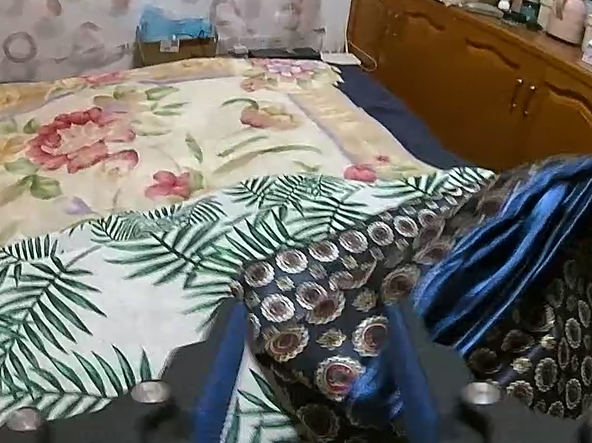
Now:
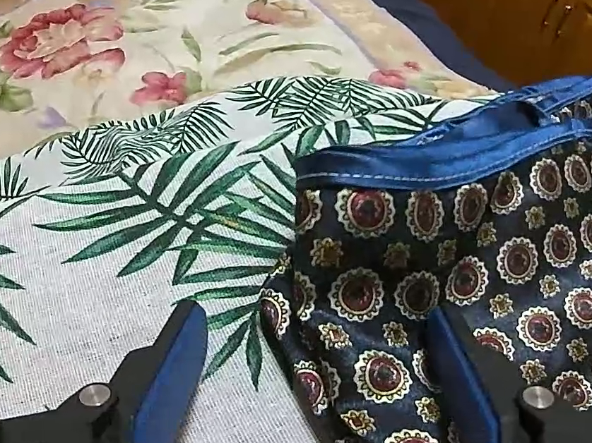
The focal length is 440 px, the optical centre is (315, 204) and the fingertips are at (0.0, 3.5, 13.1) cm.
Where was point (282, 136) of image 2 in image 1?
[263, 216]
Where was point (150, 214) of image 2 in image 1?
[171, 255]
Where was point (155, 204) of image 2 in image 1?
[173, 251]
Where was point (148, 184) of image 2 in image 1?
[170, 241]
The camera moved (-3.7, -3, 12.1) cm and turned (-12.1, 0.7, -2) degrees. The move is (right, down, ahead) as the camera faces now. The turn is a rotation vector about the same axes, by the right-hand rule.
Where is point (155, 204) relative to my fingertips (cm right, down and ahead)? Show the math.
Same point in image 1: (173, 251)
Lens distortion: small
Without the rotation = (173, 251) rotated by (12.1, -0.7, 2) degrees = (167, 153)
Disparity in y = 153 − 204 = -51 px
Pixels from centre = 153 − 204 = -51 px
Depth = (focal length × move down − pixels from centre × move ahead) ÷ disparity = (440 × (-3) − (-51) × 12.1) ÷ (-51) = (-1320 − (-617.1)) ÷ (-51) = -702.9 ÷ (-51) = 13.8 cm
Right of the camera ≈ -5.3 cm
Down from the camera ≈ 0.0 cm
Offset = (right, down, depth) − fingertips = (-5.3, 0.0, 13.8) − (0.0, 3.5, 13.1) = (-5.3, -3.5, 0.7) cm
Between the fingers? no
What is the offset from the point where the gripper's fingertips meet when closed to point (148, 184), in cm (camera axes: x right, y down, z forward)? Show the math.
Same point in image 1: (170, 241)
Lens distortion: too large to triangulate
Estimated depth ≈ 15.1 cm
Right of the camera ≈ -6.0 cm
Down from the camera ≈ -0.7 cm
Offset = (right, down, depth) − fingertips = (-6.0, -0.7, 15.1) − (0.0, 3.5, 13.1) = (-6.0, -4.2, 2.0) cm
Between the fingers? no
